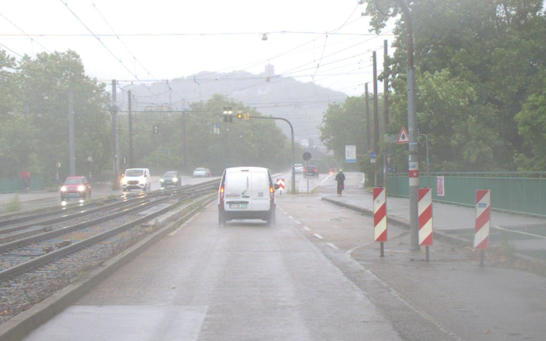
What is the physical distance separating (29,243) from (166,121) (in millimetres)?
4477

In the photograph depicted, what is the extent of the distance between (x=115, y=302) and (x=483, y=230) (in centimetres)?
1054

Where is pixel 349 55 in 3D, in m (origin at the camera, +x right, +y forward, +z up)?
(1.34, 27.75, 2.00)

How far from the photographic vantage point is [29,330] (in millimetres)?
14161

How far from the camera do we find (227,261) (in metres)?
26.4

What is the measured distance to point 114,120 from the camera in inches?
1234

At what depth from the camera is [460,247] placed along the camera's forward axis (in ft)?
104

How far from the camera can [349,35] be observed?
27874mm

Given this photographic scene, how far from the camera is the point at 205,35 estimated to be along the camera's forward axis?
31415 mm

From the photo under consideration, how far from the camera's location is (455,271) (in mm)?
24069

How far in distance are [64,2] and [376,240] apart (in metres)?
7.83

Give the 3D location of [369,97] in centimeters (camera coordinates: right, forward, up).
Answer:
(170, 2763, 128)

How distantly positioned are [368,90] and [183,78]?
549cm

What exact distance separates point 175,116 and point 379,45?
551cm

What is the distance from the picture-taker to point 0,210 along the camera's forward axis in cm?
6065

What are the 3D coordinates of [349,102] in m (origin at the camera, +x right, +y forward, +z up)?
(1.36, 27.84, 1.20)

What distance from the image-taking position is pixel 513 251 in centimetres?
2878

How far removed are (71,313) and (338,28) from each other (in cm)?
1223
